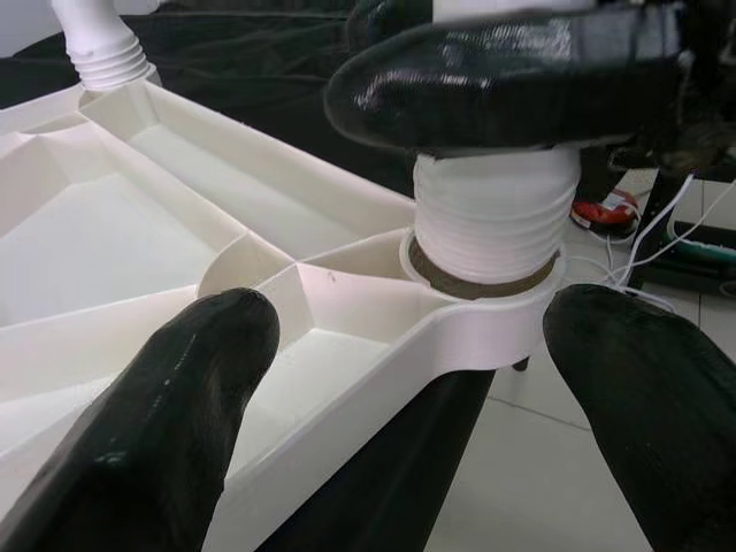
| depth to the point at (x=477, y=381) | 17 centimeters |
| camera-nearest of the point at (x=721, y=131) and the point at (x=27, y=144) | the point at (x=721, y=131) |
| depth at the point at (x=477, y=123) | 9 centimeters |
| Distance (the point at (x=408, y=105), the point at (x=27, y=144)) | 29 centimeters |
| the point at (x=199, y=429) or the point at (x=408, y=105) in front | the point at (x=199, y=429) |
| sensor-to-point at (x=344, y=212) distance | 23 centimeters |
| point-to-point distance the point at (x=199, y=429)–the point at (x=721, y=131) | 11 centimeters |
